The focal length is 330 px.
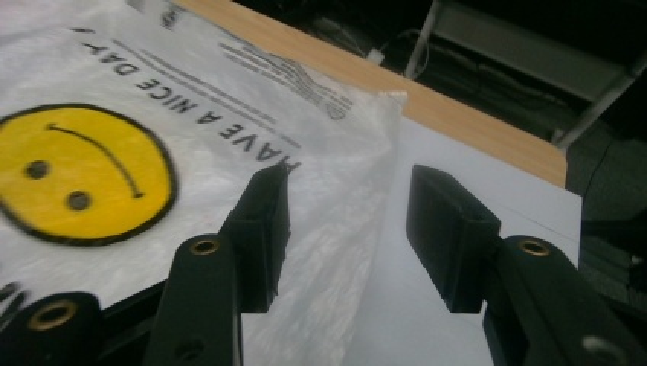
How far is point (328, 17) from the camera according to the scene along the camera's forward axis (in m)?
1.88

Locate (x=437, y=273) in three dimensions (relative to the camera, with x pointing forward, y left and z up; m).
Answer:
(0.085, -0.029, -0.023)

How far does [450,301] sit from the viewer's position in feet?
0.26

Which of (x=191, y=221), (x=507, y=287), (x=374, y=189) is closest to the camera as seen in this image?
(x=507, y=287)

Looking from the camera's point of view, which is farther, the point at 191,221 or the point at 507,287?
the point at 191,221

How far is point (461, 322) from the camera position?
187 mm

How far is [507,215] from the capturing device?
0.798 ft

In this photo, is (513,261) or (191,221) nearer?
(513,261)

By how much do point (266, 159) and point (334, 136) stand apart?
0.05 m

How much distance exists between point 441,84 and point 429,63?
6.97 inches

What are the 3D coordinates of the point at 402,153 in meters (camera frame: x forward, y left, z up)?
(0.269, -0.064, 0.024)

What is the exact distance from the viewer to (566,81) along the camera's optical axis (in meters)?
1.32

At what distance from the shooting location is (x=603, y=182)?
1.38 metres

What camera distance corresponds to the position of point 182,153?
0.22 metres

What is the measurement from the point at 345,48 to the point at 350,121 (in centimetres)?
159.4

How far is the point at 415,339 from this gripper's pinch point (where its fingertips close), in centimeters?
10.9

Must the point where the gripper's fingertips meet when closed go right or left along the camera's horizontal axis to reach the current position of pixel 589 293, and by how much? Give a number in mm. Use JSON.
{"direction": "right", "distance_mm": 37}

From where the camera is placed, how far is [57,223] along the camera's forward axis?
18.3cm

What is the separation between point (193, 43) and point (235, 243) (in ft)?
0.75

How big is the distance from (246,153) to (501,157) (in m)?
0.24

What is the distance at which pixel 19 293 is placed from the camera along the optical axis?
161 millimetres

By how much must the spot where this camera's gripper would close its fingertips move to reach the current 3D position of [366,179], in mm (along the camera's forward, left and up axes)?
(133, -24, 9)

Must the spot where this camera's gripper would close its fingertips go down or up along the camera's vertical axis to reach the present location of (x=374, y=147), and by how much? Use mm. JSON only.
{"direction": "up", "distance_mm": 35}

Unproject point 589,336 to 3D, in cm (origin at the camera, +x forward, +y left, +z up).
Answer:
(4.9, -4.0, -2.3)

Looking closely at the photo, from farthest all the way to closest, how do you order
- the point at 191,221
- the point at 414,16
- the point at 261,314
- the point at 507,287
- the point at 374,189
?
the point at 414,16 > the point at 374,189 > the point at 191,221 > the point at 261,314 > the point at 507,287

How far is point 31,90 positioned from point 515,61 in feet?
5.21

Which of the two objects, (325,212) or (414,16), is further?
(414,16)
